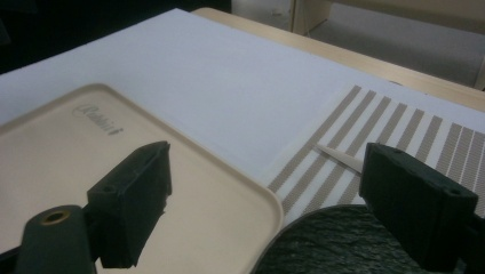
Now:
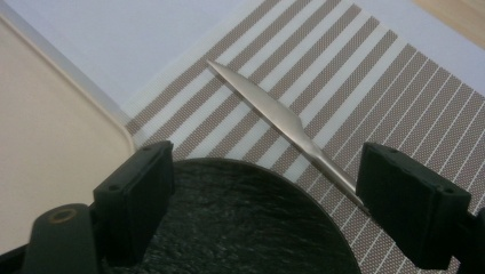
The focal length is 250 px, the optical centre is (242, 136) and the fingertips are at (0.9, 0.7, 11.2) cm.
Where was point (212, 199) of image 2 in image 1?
[353, 239]
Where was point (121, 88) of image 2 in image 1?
[254, 166]
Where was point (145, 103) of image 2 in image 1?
[274, 175]
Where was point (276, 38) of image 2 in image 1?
[355, 126]
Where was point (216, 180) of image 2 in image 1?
[354, 223]
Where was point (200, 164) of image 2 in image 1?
[339, 209]
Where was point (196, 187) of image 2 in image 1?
[339, 229]
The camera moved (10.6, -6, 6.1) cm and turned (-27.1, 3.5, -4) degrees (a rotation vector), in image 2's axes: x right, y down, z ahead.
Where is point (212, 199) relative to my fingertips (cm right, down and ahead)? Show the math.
Match in image 1: (353, 239)
Lens distortion: small
Corrected for the turn = (353, 239) rotated by (27.1, -3.5, 4) degrees = (325, 121)
Parallax in x = 325 - 212 = 113 px
Pixels from centre = 325 - 242 = 83 px
Depth = (focal length * move right - pixels from centre * move ahead) / parallax = (250 * 10.6 - 83 * 6.1) / 113 = (2650 - 506.3) / 113 = 2143.7 / 113 = 19.0 cm
Right of the camera = (x - centre x) * depth / focal length = (212 - 242) * 19.0 / 250 = -2.3 cm
Down from the camera = (y - centre y) * depth / focal length = (199 - 136) * 19.0 / 250 = 4.8 cm
From the fingertips = (right, down, depth) - fingertips = (-2.3, 4.8, 19.0) - (0.9, 0.7, 11.2) = (-3.2, 4.1, 7.8) cm
Would the fingertips close on that exact spot? no
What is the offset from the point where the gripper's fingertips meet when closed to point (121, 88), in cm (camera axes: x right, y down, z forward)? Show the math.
Match in image 1: (254, 166)
Lens distortion: small
Corrected for the turn = (254, 166) rotated by (27.1, -3.5, 4) degrees = (241, 44)
Parallax in x = 241 - 121 = 120 px
Pixels from centre = 241 - 242 = -1 px
Depth = (focal length * move right - pixels from centre * move ahead) / parallax = (250 * 10.6 - (-1) * 6.1) / 120 = (2650 - (-6.1)) / 120 = 2656.1 / 120 = 22.1 cm
Right of the camera = (x - centre x) * depth / focal length = (121 - 242) * 22.1 / 250 = -10.7 cm
Down from the camera = (y - centre y) * depth / focal length = (88 - 136) * 22.1 / 250 = -4.2 cm
From the fingertips = (right, down, depth) - fingertips = (-10.7, -4.2, 22.1) - (0.9, 0.7, 11.2) = (-11.6, -4.9, 10.9) cm
Would the fingertips close on that exact spot? no
